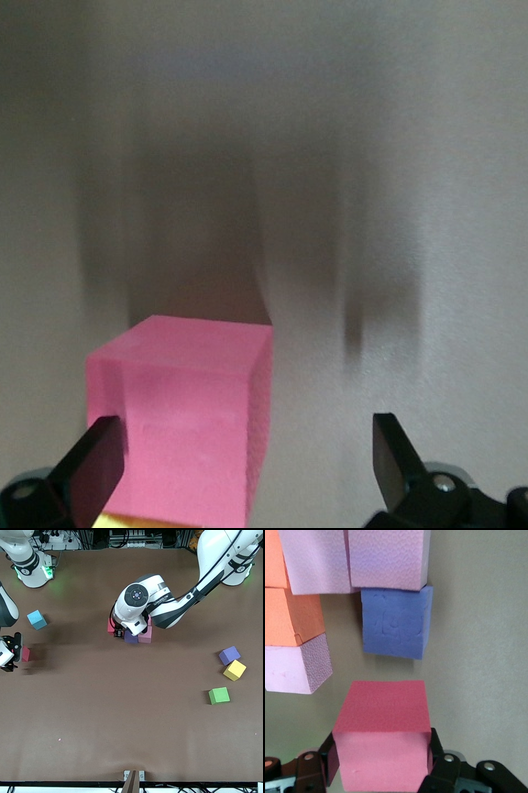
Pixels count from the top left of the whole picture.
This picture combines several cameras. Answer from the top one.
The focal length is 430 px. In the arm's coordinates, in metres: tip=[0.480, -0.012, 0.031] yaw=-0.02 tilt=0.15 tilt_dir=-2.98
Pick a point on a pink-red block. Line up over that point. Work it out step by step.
Pink-red block: pixel (187, 413)
Spot straight below the gripper: (248, 420)
Gap right in the picture ≈ -0.016 m
Gap up in the picture ≈ 0.013 m
Picture right, in the arm's axes = (cos(yaw), sin(yaw)) = (cos(-0.02), sin(-0.02)) = (1.000, -0.020)
Picture up, in the arm's axes = (-sin(yaw), cos(yaw)) = (0.020, 1.000)
Move = gap right · picture right + gap up · picture up = -0.016 · (1.000, -0.020) + 0.013 · (0.020, 1.000) = (-0.016, 0.013) m
New position = tip + move = (0.480, -0.012) + (-0.016, 0.013) = (0.464, 0.001) m
Length of the move = √((-0.016)² + 0.013²) = 0.021 m
Lined up before the move (within 0.02 m)? 0.021 ≥ 0.02, so no
